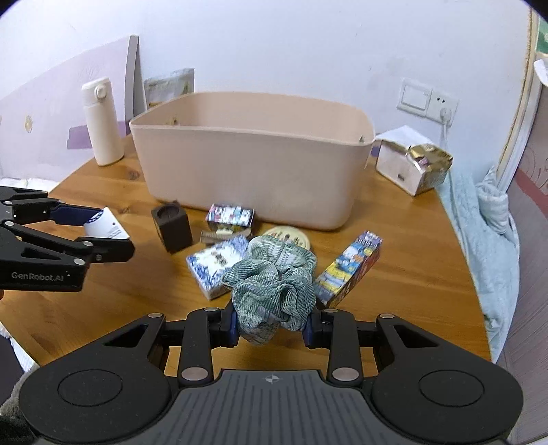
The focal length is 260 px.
depth of the small cartoon box seen at (230, 215)
(in millimeters)
Answer: approximately 282 millimetres
How far apart, point to point, are the blue-white packet seen at (217, 262) and the green scrunchie seen at (272, 277) (millimeters)?
Answer: approximately 122 millimetres
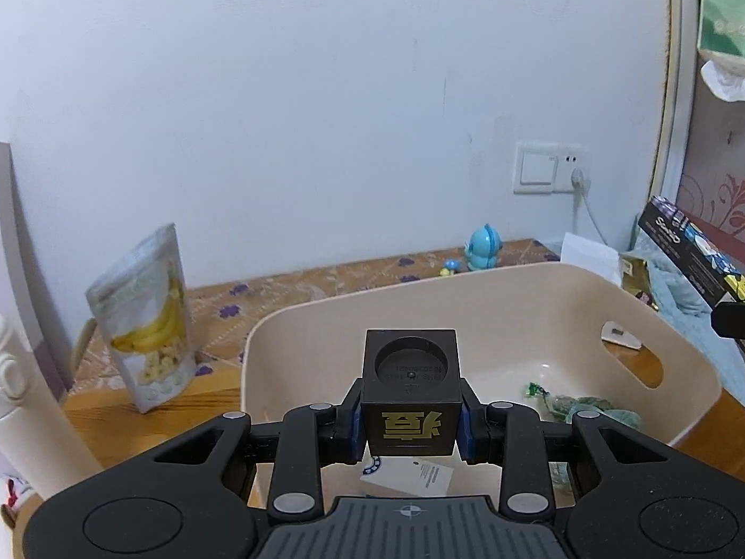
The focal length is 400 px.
depth of the banana chips pouch
(in millimeters)
Answer: approximately 303 millimetres
How far apart, point to point, are the beige plastic bin seen at (519, 296) and the dark cube-shaped box seen at (411, 397) (millimeters)?
Answer: approximately 260 millimetres
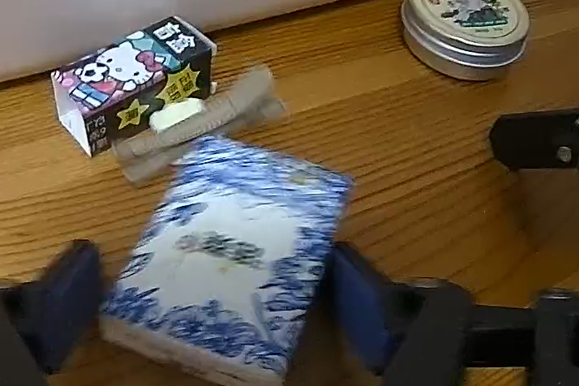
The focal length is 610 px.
depth of the beige hair clip
(in millimeters)
Answer: approximately 196 millimetres
How far apart, point to point, are the small cartoon-printed box seen at (135, 83) and the beige hair clip seen at (208, 120) (millimeters)?
Answer: approximately 27 millimetres
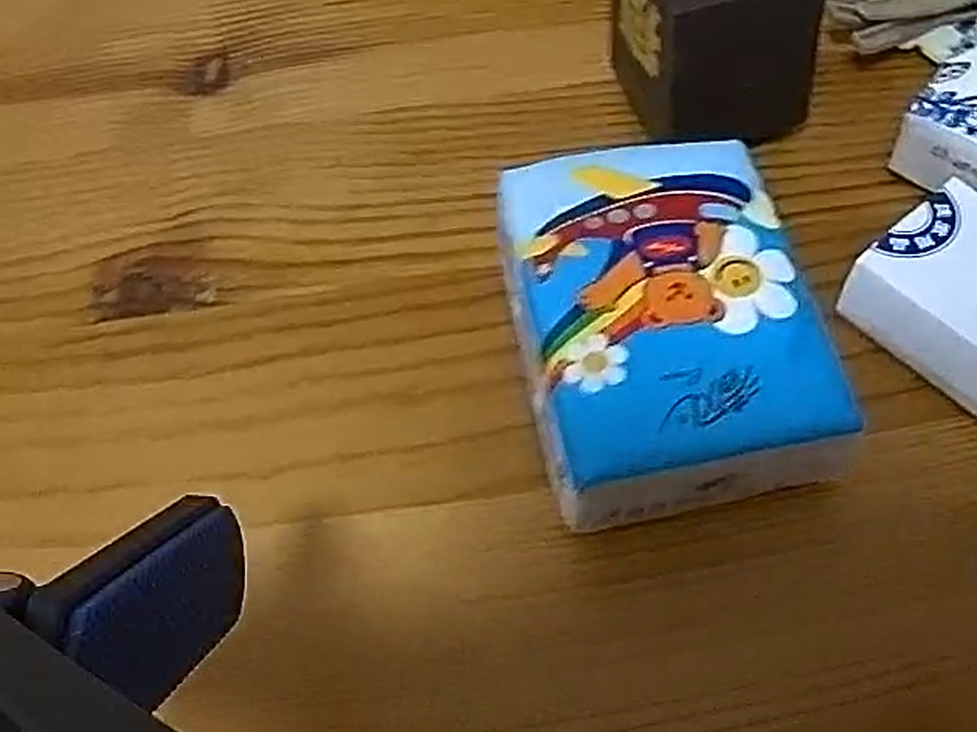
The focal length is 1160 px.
depth of the blue tissue pack
(in millimeters)
Answer: approximately 189 millimetres
